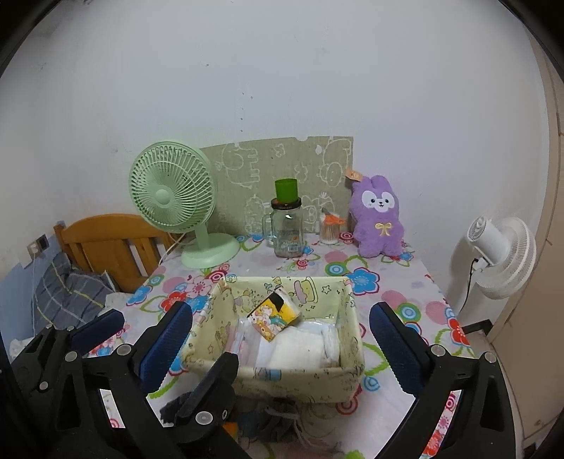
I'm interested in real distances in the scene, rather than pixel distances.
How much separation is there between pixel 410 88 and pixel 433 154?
210 millimetres

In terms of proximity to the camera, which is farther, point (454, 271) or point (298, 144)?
point (454, 271)

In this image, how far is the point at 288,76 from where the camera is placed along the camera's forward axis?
0.447m

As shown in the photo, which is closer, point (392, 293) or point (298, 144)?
point (392, 293)

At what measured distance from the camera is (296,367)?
241 mm

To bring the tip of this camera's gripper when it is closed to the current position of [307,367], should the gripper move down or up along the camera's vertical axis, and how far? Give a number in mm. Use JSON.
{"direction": "down", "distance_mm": 121}

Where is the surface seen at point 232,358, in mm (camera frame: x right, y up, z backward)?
(-25, -60, -100)

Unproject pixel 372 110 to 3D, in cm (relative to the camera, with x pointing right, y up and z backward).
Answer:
(24.6, 35.1, -46.7)

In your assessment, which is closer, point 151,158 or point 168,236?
point 151,158

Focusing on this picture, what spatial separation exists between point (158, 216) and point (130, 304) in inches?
8.59

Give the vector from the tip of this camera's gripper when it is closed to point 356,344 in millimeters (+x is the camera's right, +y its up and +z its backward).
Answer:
(78, -71, -70)

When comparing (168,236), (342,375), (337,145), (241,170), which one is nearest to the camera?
(342,375)

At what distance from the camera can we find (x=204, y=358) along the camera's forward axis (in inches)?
9.00

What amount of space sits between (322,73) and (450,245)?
0.714m

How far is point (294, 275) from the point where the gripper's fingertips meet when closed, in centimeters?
34.8

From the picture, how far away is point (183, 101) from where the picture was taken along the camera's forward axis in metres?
0.491

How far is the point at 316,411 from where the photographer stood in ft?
0.688

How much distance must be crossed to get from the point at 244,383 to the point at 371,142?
0.600 m

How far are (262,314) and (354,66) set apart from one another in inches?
24.33

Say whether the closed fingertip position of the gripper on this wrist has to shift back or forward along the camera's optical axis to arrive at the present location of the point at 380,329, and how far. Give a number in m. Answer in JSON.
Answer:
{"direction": "back", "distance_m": 0.034}

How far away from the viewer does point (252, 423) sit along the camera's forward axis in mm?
198

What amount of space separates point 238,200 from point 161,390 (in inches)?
20.90

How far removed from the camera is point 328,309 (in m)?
0.319

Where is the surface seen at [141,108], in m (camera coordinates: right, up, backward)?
(-0.446, 0.430, -0.495)

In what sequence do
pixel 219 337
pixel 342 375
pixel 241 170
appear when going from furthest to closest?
1. pixel 241 170
2. pixel 219 337
3. pixel 342 375

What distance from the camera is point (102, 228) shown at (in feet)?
2.262

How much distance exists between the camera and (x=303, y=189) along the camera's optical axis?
598mm
